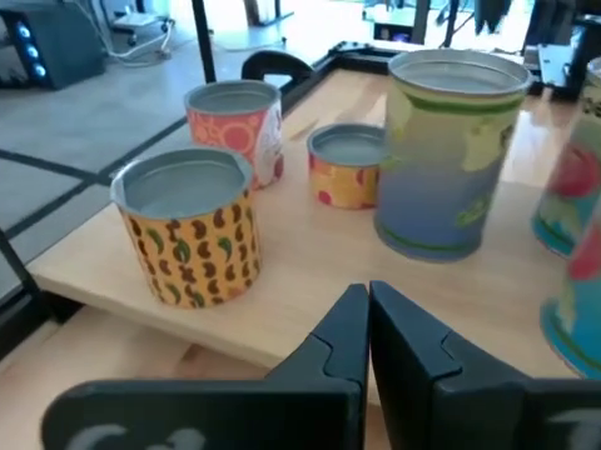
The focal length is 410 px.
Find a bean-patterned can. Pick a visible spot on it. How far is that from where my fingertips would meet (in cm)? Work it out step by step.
Where the fingertips would meet: at (366, 301), depth ≈ 11.0 cm
Bean-patterned can: at (187, 225), depth ≈ 17.8 cm
Ahead = object depth - fingertip depth = 17.8 - 11.0 = 6.8 cm
Right of the fingertips ≈ -7.2 cm
Down from the fingertips ≈ -2.1 cm
Distance = √(ahead² + right² + down²) = √(6.8² + (-7.2)² + (-2.1)²) = 10.1 cm
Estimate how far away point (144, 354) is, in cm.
23.3
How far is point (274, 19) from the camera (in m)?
3.530
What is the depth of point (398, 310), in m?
0.085
